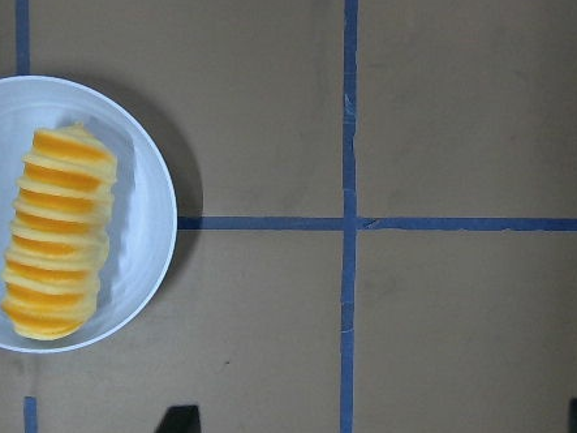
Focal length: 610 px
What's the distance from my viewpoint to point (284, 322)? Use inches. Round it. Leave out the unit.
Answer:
19
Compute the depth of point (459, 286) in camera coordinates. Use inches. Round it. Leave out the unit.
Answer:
18
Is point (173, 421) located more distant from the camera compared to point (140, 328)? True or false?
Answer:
False
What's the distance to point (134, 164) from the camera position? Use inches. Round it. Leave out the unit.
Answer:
18
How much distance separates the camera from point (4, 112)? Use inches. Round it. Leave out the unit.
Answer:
18
